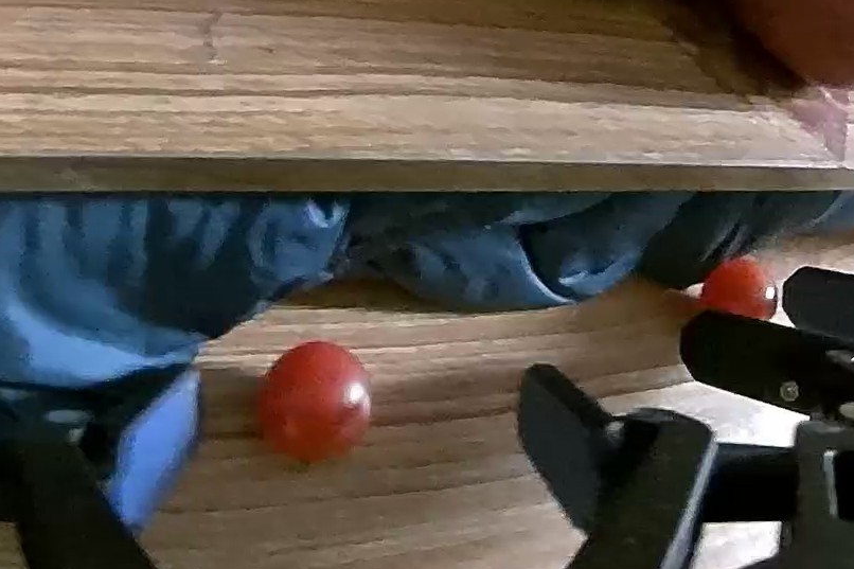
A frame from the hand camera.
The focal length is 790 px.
Q: In a horizontally flipped print of this photo, which half, left or right, should you tell a friend to check for the part of the wooden tray near (99, 45)? Return JSON.
A: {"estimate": "right"}
Q: Within the frame, could more equal-width items be lined up side by side to the right of the wooden tray near (99, 45) than to its left? Return JSON.
A: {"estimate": "yes"}
